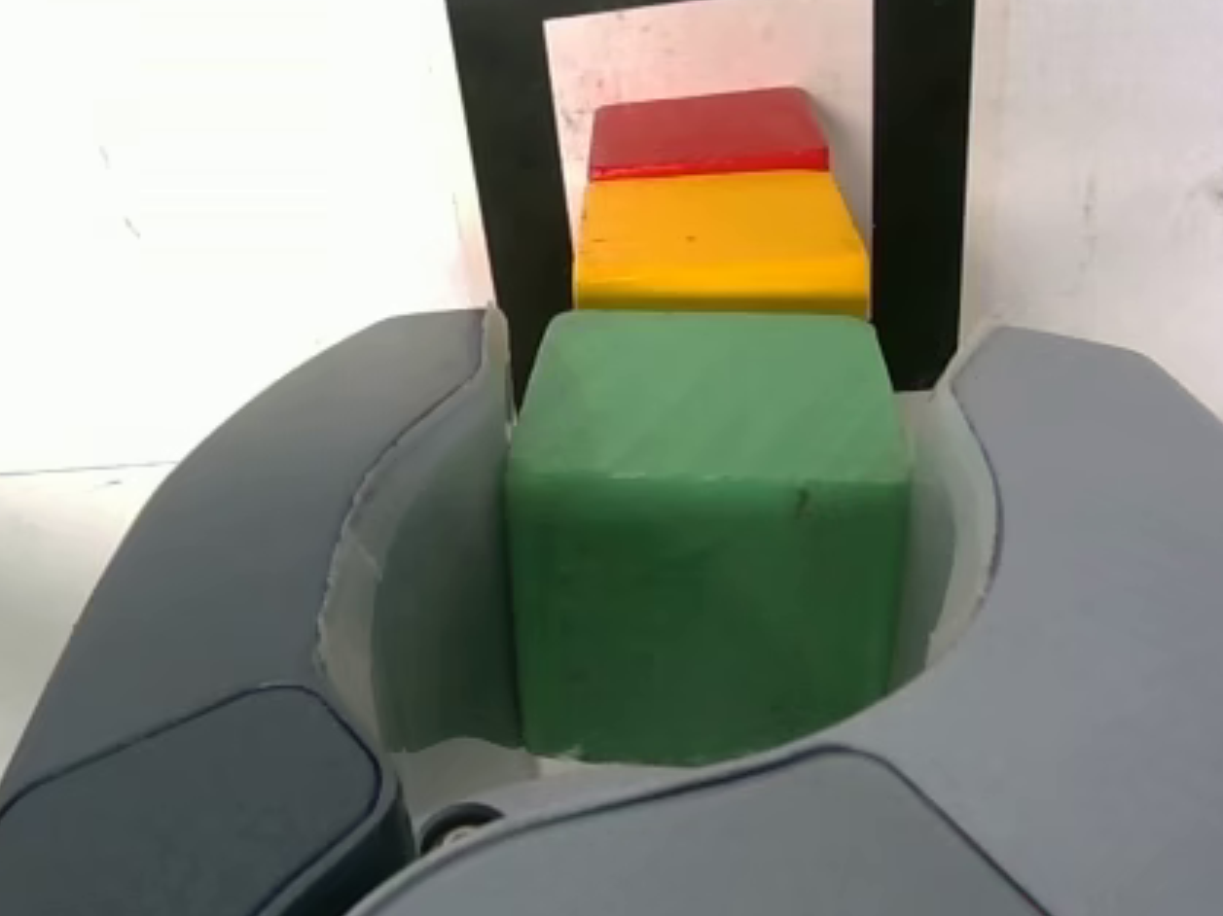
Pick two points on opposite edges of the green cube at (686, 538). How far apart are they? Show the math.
Actual size ≈ 3.7 cm
Opposite edges: (509, 538), (903, 538)
Apparent size = 903 - 509 = 394 px
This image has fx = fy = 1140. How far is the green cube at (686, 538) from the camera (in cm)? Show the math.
Depth = focal length × actual size / apparent size = 1140 × 3.7 / 394 = 10.7 cm
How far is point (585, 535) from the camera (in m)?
0.111
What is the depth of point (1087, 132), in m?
0.218
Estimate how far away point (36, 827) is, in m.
0.068
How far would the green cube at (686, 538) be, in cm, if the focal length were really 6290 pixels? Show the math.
Depth = focal length × actual size / apparent size = 6290 × 3.7 / 394 = 59.1 cm
